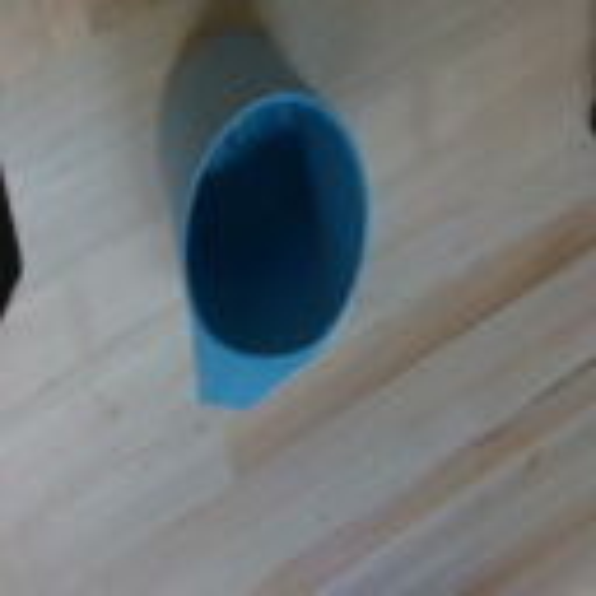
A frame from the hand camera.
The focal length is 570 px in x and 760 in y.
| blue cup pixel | (277, 244) |
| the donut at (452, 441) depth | donut not visible |
